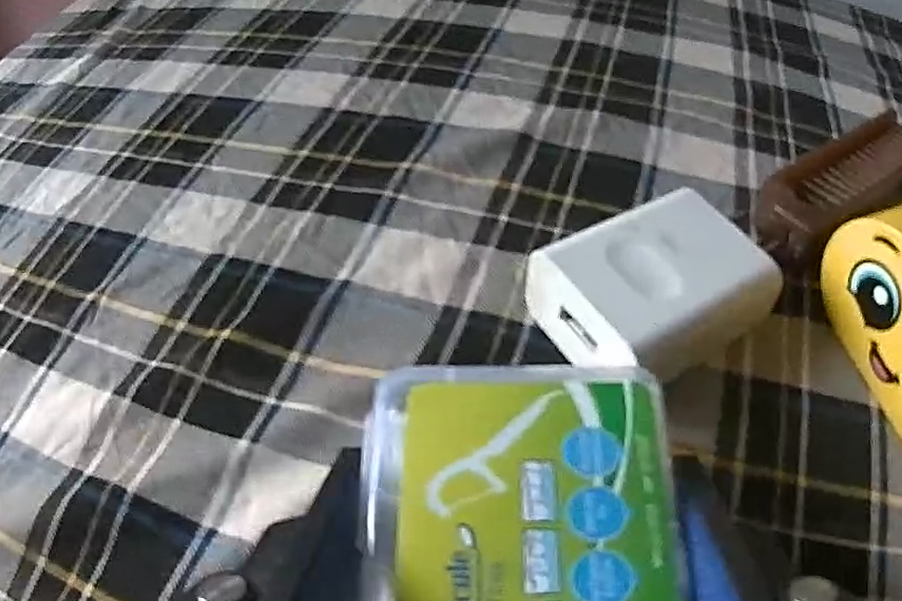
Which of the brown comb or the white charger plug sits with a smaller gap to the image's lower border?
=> The white charger plug
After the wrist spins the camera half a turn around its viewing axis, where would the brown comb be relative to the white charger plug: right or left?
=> Left
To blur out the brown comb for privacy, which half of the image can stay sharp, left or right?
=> Left
